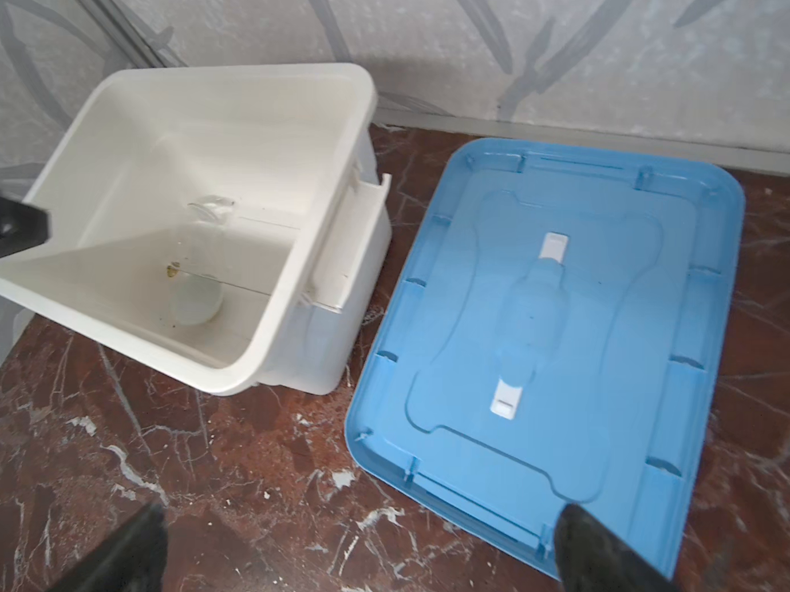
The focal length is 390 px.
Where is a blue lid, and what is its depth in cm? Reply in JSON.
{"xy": [536, 386], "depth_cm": 32.1}
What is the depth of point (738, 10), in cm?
28.3
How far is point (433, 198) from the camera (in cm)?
42.4
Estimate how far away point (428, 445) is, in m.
0.331
